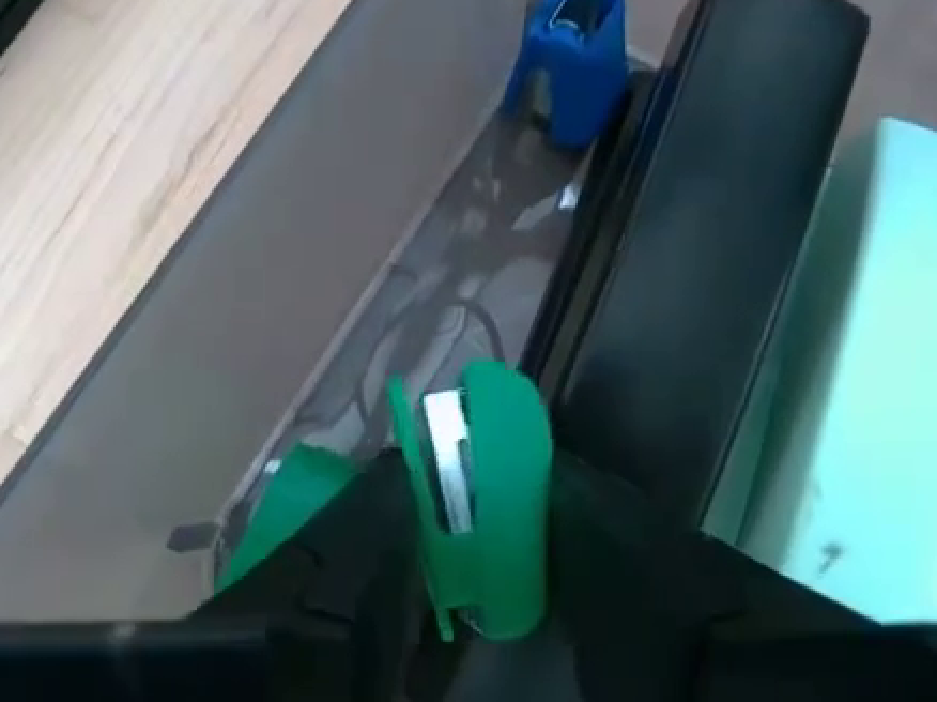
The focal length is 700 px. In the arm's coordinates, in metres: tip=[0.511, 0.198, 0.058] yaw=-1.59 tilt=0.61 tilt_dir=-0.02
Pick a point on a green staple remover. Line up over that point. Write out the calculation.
Green staple remover: at (480, 493)
Going straight down, the gripper lands at: (471, 472)
Offset right in the image: about 0.000 m
Offset up in the image: about -0.004 m
Image right, in the arm's axes = (cos(yaw), sin(yaw)) = (cos(-1.59), sin(-1.59)) = (-0.019, -1.000)
Image up, in the arm's axes = (-sin(yaw), cos(yaw)) = (1.000, -0.019)
Move = offset right * image right + offset up * image up = 0.000 * (-0.019, -1.000) + (-0.004) * (1.000, -0.019) = (-0.004, 0.000) m
New position = tip + move = (0.511, 0.198) + (-0.004, 0.000) = (0.507, 0.198) m
Distance to move = sqrt((-0.004)^2 + 0.000^2) = 0.004 m
Lined up to begin with (within 0.02 m)? 0.004 < 0.02, so yes
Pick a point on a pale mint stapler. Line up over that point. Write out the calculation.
Pale mint stapler: at (884, 367)
Going straight down, the gripper lands at: (471, 472)
Offset right in the image: about 0.067 m
Offset up in the image: about 0.016 m
Image right, in the arm's axes = (cos(yaw), sin(yaw)) = (cos(-1.59), sin(-1.59)) = (-0.019, -1.000)
Image up, in the arm's axes = (-sin(yaw), cos(yaw)) = (1.000, -0.019)
Move = offset right * image right + offset up * image up = 0.067 * (-0.019, -1.000) + 0.016 * (1.000, -0.019) = (0.015, -0.067) m
New position = tip + move = (0.511, 0.198) + (0.015, -0.067) = (0.526, 0.131) m
Distance to move = sqrt(0.015^2 + (-0.067)^2) = 0.069 m
Lined up to begin with (within 0.02 m)? 0.069 >= 0.02, so no
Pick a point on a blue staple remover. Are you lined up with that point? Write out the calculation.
Blue staple remover: at (576, 56)
Going straight down, the gripper lands at: (471, 472)
Offset right in the image: about 0.024 m
Offset up in the image: about 0.085 m
Image right, in the arm's axes = (cos(yaw), sin(yaw)) = (cos(-1.59), sin(-1.59)) = (-0.019, -1.000)
Image up, in the arm's axes = (-sin(yaw), cos(yaw)) = (1.000, -0.019)
Move = offset right * image right + offset up * image up = 0.024 * (-0.019, -1.000) + 0.085 * (1.000, -0.019) = (0.085, -0.026) m
New position = tip + move = (0.511, 0.198) + (0.085, -0.026) = (0.596, 0.172) m
Distance to move = sqrt(0.085^2 + (-0.026)^2) = 0.089 m
Lined up (within 0.02 m)? 0.089 >= 0.02, so no
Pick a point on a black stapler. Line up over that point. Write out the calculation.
Black stapler: at (713, 215)
Going straight down, the gripper lands at: (471, 472)
Offset right in the image: about 0.042 m
Offset up in the image: about 0.044 m
Image right, in the arm's axes = (cos(yaw), sin(yaw)) = (cos(-1.59), sin(-1.59)) = (-0.019, -1.000)
Image up, in the arm's axes = (-sin(yaw), cos(yaw)) = (1.000, -0.019)
Move = offset right * image right + offset up * image up = 0.042 * (-0.019, -1.000) + 0.044 * (1.000, -0.019) = (0.043, -0.043) m
New position = tip + move = (0.511, 0.198) + (0.043, -0.043) = (0.554, 0.155) m
Distance to move = sqrt(0.043^2 + (-0.043)^2) = 0.061 m
Lined up to begin with (within 0.02 m)? 0.061 >= 0.02, so no
